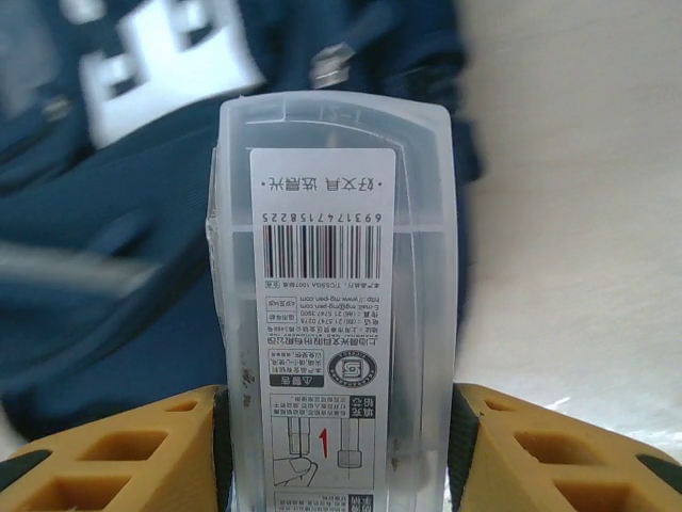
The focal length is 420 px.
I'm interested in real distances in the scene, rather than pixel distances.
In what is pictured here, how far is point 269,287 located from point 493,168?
164 millimetres

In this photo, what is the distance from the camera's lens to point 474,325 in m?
0.22

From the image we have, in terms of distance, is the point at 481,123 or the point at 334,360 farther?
the point at 481,123

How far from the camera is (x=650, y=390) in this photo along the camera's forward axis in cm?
18.6

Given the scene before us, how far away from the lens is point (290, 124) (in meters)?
0.08

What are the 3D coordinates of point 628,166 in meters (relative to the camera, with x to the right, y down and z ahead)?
(0.127, -0.039, 0.184)

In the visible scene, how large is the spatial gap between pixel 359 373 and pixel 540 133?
169mm

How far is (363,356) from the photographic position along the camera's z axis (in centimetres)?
8.4

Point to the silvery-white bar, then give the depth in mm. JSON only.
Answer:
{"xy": [328, 288], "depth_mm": 82}

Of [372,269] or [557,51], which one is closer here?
[372,269]

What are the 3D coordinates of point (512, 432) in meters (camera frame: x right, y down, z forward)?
(0.029, 0.030, 0.070)

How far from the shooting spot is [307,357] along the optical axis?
3.29 inches

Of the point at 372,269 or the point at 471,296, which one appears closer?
the point at 372,269

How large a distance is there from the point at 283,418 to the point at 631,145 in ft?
0.62

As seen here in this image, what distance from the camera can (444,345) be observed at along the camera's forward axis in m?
0.09

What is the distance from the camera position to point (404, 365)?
85 mm

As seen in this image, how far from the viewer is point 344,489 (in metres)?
0.09

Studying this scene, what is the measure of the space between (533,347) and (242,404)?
0.558 feet
